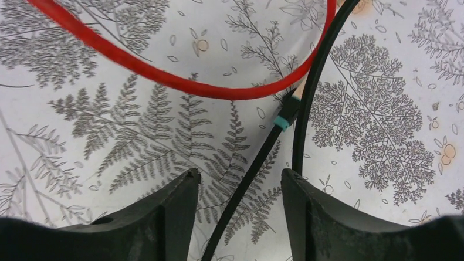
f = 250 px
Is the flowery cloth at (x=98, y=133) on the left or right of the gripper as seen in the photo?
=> left
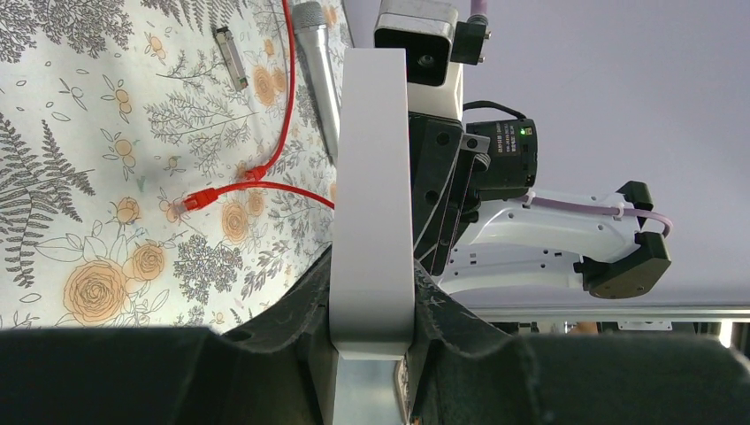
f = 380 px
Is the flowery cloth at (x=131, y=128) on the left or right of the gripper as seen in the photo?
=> left
